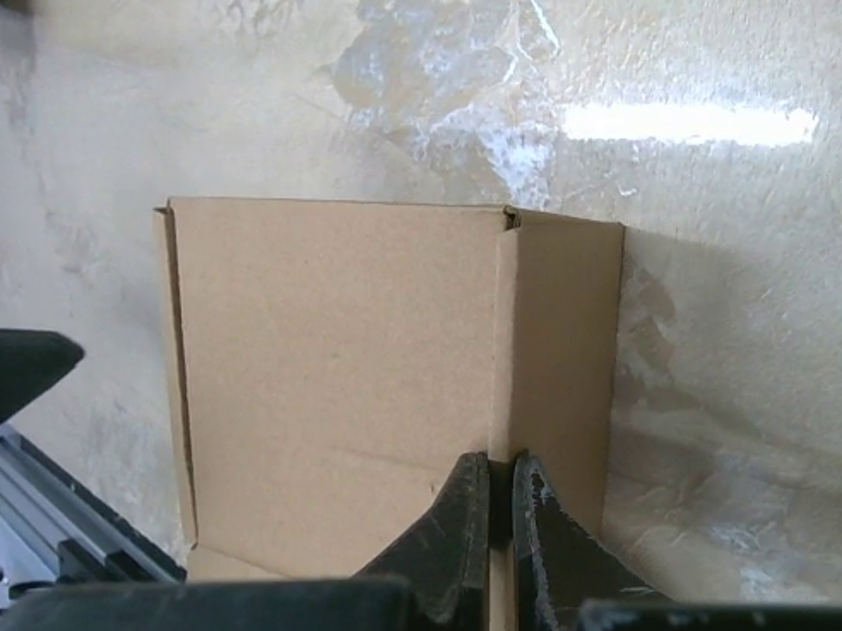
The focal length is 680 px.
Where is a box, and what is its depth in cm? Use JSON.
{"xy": [356, 342], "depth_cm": 15.6}
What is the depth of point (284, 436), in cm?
17.4
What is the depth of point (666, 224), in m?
0.17
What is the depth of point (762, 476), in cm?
16.6
